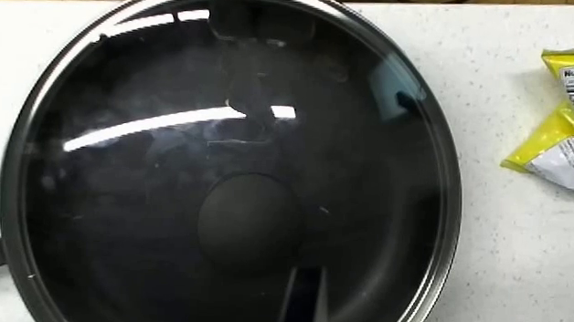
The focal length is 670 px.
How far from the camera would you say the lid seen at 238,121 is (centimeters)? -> 47.5
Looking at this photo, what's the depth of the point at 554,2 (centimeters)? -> 137.9
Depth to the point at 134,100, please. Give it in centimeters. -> 46.5
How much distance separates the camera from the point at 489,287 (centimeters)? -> 50.7
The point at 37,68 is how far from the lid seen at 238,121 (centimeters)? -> 13.0
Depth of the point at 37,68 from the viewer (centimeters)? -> 46.3
